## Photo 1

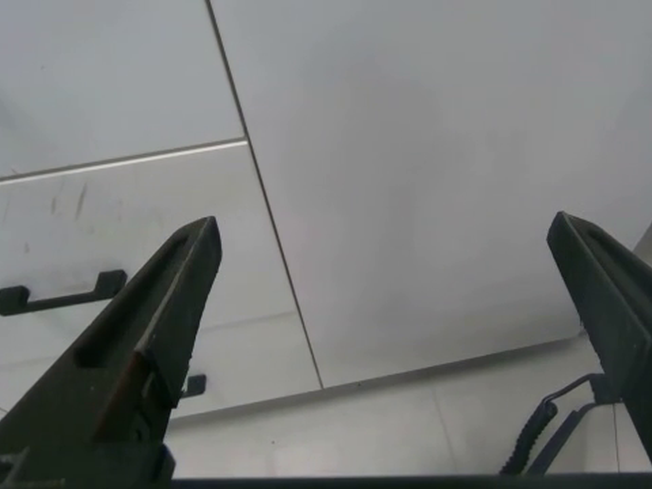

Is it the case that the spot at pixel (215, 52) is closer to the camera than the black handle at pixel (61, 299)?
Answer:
Yes.
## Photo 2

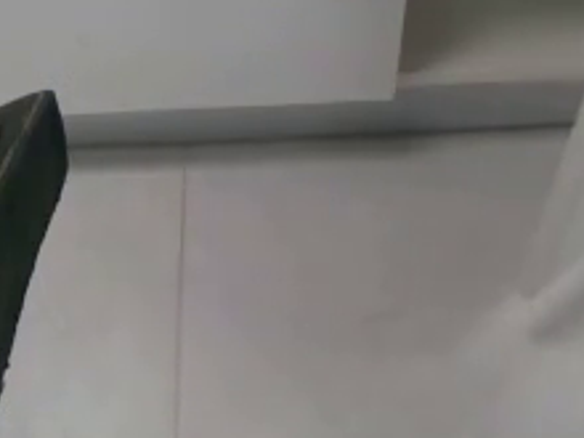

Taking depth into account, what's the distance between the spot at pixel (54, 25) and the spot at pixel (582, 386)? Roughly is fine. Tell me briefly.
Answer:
About 22 in.
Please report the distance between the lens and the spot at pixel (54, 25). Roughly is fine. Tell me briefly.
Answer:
Approximately 29 in.
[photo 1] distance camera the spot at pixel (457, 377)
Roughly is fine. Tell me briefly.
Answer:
The camera is 29 in from the spot at pixel (457, 377).
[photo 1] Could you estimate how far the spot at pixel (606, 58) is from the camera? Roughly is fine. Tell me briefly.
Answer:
The camera is 12 in from the spot at pixel (606, 58).
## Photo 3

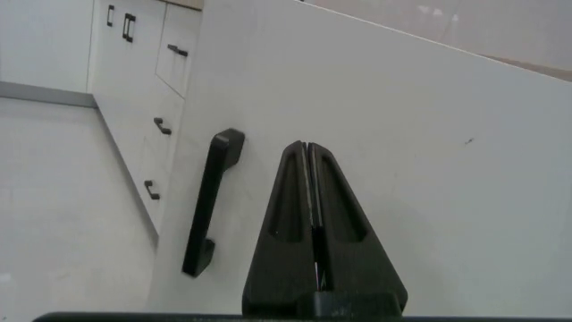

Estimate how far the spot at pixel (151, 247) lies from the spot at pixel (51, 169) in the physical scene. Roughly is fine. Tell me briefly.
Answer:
It's about 27 in.
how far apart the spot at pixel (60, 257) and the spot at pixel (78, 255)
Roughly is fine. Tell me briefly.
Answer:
Close to 2 in.
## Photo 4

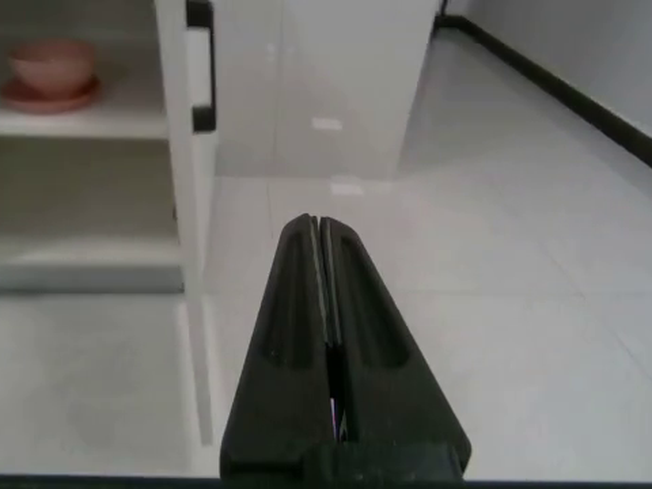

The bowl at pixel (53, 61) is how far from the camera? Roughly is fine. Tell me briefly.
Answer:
About 28 in from the camera.
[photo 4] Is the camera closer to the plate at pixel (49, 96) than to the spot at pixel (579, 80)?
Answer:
Yes.
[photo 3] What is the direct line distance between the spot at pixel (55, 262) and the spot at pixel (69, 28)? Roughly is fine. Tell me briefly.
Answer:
approx 55 in
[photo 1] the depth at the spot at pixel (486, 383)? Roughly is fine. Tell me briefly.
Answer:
About 28 in from the camera.
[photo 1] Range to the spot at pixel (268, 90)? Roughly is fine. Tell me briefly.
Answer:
The camera is 11 in from the spot at pixel (268, 90).
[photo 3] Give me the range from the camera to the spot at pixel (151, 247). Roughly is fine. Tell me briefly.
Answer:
The spot at pixel (151, 247) sits about 40 in away.
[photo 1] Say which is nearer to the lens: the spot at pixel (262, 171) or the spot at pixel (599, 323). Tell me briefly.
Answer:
The spot at pixel (599, 323), it seems.
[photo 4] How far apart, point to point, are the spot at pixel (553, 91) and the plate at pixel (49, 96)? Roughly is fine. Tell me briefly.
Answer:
Roughly 92 in in a straight line.
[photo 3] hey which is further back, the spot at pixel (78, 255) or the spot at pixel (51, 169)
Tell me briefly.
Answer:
I'd go with the spot at pixel (51, 169).
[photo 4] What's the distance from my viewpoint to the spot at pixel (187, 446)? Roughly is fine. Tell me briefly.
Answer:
It's about 29 in away.
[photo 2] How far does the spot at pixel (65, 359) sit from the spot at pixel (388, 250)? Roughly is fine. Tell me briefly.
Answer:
It's about 13 in.
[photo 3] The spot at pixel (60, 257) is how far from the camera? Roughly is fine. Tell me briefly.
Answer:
It's roughly 34 in from the lens.
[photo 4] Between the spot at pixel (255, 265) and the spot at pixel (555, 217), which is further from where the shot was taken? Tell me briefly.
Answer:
It would be the spot at pixel (555, 217).
